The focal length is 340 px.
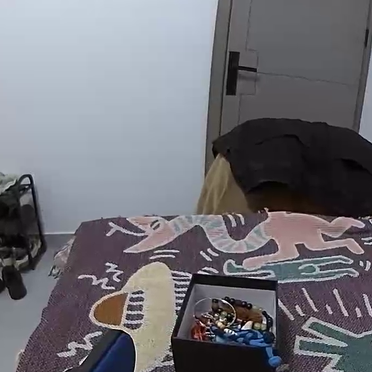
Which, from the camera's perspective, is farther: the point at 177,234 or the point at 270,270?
the point at 177,234

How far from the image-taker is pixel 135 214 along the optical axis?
79.56 inches

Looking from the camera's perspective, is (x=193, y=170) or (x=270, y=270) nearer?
(x=270, y=270)

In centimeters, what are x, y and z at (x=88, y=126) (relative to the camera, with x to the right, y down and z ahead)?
(-55.7, -33.6, 183.0)

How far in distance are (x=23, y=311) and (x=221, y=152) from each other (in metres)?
1.304

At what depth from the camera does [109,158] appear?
6.220 feet

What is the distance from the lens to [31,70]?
1.710 meters

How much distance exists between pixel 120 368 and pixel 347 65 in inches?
79.35

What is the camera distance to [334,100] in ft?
5.881

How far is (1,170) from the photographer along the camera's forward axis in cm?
188.3

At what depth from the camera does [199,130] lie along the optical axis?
6.096 ft

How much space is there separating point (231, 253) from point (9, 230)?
5.356 feet

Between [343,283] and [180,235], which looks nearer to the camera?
[343,283]

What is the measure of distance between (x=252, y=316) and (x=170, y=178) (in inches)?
62.50

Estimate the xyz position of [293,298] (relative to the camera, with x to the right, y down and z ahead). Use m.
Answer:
(0.149, 0.158, 0.441)

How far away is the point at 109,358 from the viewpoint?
9.5 cm

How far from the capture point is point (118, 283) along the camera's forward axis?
48.4 centimetres
